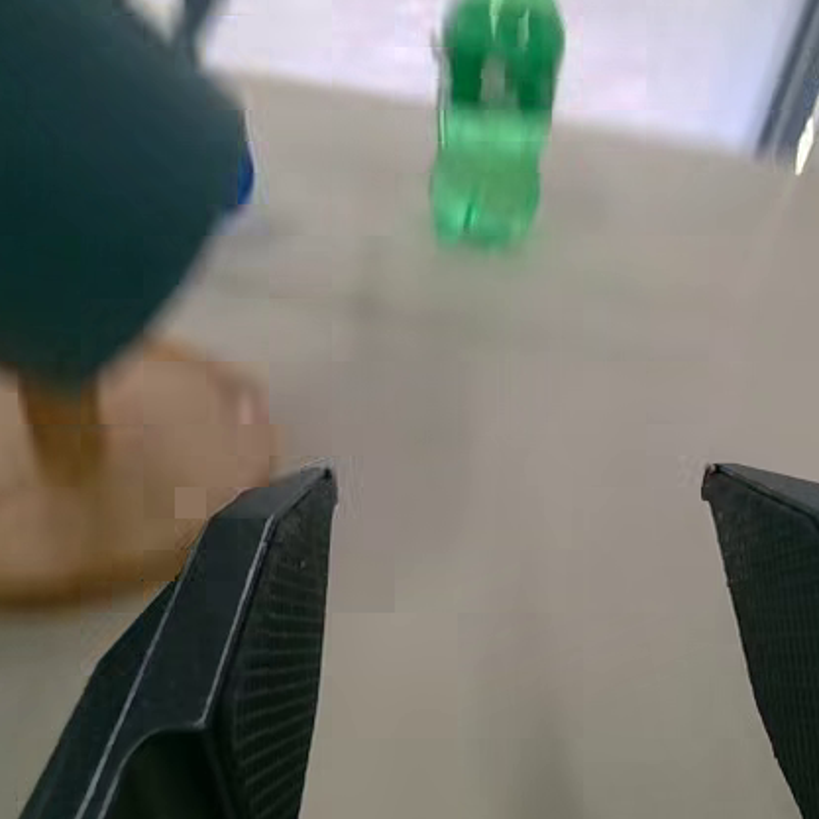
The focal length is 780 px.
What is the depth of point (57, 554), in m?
0.21
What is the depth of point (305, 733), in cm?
7.8
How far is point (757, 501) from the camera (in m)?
0.09
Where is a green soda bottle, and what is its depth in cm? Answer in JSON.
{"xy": [503, 42], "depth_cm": 37.3}
